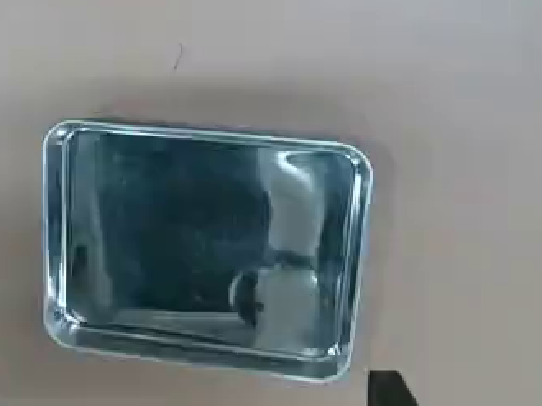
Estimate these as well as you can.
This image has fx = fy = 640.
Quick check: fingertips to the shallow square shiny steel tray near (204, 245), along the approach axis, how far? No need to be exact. 38 centimeters.
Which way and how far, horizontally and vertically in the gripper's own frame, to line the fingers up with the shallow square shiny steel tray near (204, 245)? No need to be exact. Left: 1 centimeter, down: 7 centimeters.
